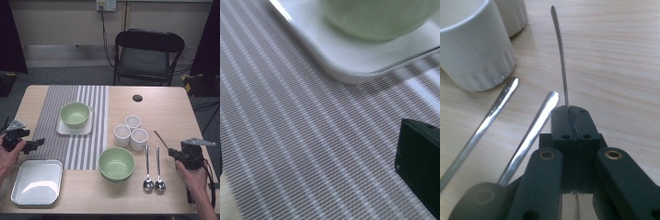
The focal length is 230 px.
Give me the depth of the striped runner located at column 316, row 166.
5.6in

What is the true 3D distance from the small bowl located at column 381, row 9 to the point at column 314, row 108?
3.2in

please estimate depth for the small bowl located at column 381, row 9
6.6in

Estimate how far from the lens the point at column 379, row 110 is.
7.0in

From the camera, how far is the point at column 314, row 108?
6.6in

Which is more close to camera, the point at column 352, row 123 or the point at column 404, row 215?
the point at column 404, row 215

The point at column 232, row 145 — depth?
5.4in

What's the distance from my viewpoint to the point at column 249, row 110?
6.1in

